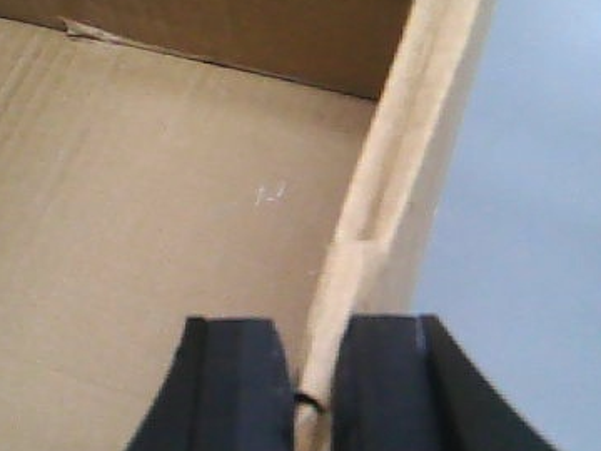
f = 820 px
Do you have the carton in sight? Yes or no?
yes
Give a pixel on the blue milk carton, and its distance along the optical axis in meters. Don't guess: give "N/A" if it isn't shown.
N/A
